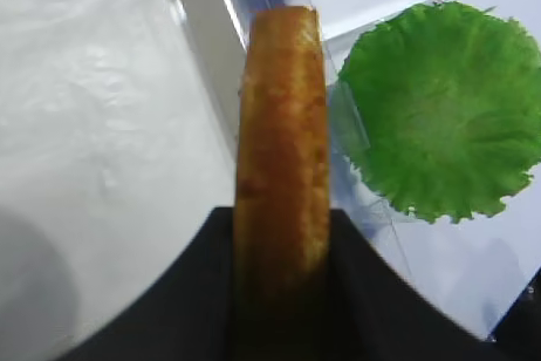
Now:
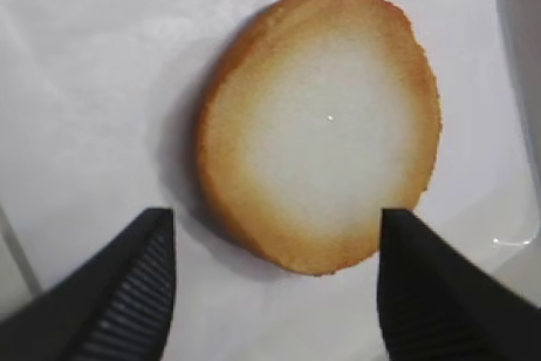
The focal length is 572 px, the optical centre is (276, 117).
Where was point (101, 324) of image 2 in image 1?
on the gripper
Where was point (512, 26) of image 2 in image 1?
[218, 96]
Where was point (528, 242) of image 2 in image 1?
hidden
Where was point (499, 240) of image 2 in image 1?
hidden
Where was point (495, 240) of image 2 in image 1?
hidden
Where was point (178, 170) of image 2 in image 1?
out of view
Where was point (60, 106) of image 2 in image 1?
out of view
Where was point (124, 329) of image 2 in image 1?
on the gripper
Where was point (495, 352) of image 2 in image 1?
on the gripper
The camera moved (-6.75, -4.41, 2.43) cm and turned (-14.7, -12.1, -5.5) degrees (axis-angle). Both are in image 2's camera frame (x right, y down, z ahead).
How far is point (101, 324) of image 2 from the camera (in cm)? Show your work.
Match in image 1: it moves with the camera, so can't triangulate
Depth by eye ≈ 7.5 cm
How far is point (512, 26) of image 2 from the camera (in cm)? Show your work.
Match in image 1: (218, 96)
Lens distortion: small
Corrected for the turn = (218, 96) rotated by (14.7, 12.1, 5.5) degrees = (350, -56)
Parallax in x = 350 - 512 = -162 px
Pixels from centre = 350 - 276 = 74 px
Depth = (focal length · move right - pixels from centre · move ahead) / parallax = (572 · (-6.75) - 74 · 2.43) / (-162) = (-3861 - 179.82) / (-162) = -4040.82 / (-162) = 24.9 cm
